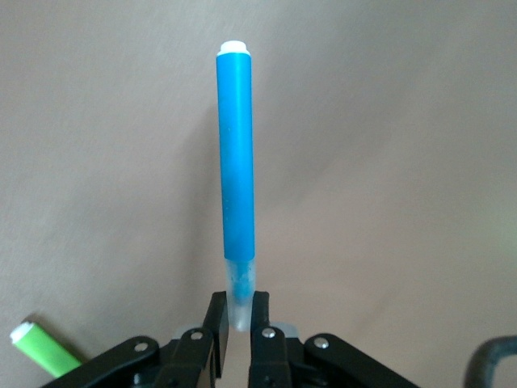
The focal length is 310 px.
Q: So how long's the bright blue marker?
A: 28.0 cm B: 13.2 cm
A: B
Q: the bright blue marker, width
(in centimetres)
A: 1.4 cm.
